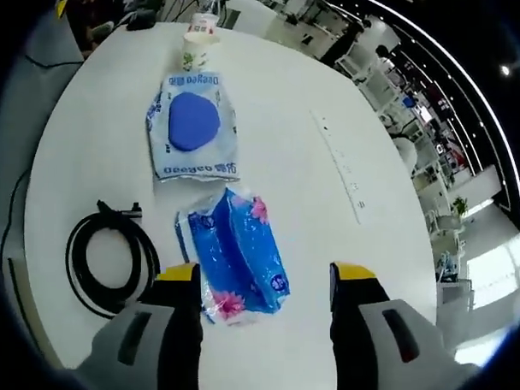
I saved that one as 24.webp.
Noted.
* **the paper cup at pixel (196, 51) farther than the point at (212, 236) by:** 4cm
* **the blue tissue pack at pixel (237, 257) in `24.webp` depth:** 18cm
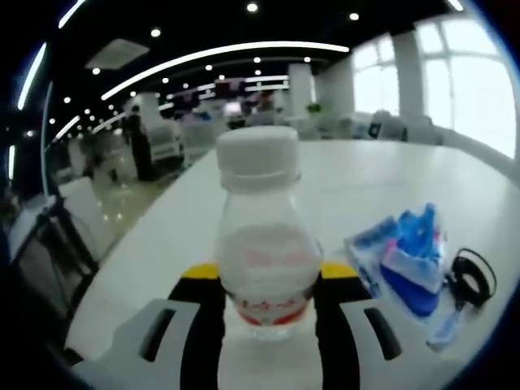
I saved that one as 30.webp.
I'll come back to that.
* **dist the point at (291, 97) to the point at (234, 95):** 277cm
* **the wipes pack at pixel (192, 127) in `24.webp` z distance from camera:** 23cm
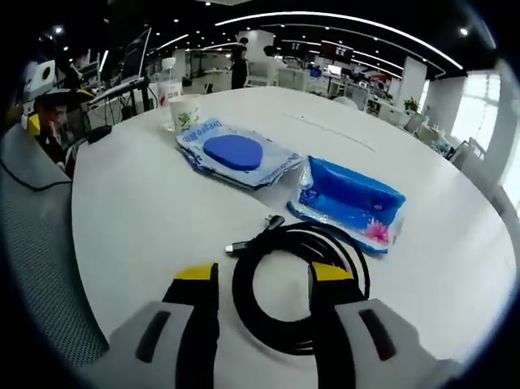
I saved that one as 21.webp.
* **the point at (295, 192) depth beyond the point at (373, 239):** 5cm
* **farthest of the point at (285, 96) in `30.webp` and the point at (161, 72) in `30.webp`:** the point at (285, 96) in `30.webp`
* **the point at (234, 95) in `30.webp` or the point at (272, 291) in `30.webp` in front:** the point at (272, 291) in `30.webp`
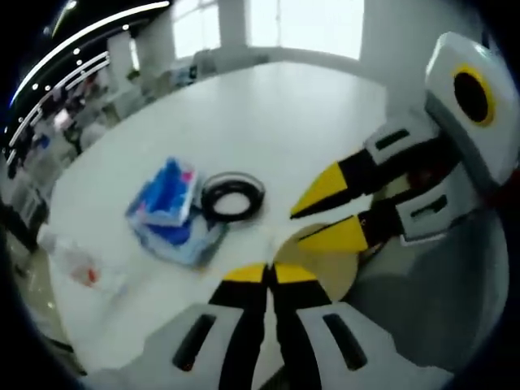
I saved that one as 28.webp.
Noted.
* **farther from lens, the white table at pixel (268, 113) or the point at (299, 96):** the point at (299, 96)
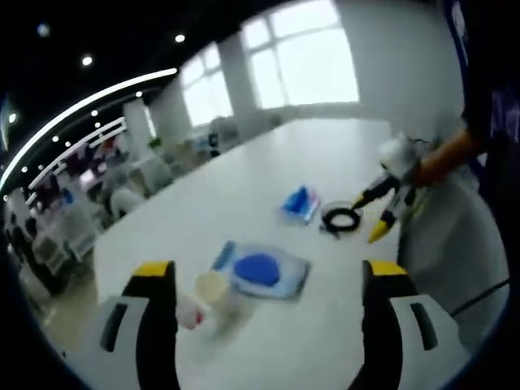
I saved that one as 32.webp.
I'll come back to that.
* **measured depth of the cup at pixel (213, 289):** 26cm
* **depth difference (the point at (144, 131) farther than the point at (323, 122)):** 230cm
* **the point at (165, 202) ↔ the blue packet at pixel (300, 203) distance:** 70cm
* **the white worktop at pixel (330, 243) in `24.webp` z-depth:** 27cm
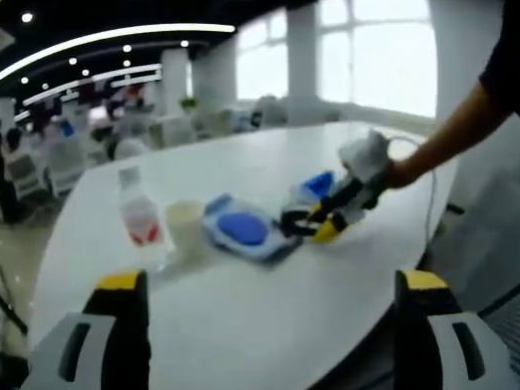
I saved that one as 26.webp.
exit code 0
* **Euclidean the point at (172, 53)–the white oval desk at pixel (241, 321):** 596cm
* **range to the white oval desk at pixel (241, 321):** 23cm
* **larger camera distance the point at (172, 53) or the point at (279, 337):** the point at (172, 53)
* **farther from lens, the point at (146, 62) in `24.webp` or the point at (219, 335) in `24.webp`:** the point at (146, 62) in `24.webp`
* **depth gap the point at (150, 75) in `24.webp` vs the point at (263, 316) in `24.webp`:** 6cm
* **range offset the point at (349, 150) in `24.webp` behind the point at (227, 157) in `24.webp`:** 18cm
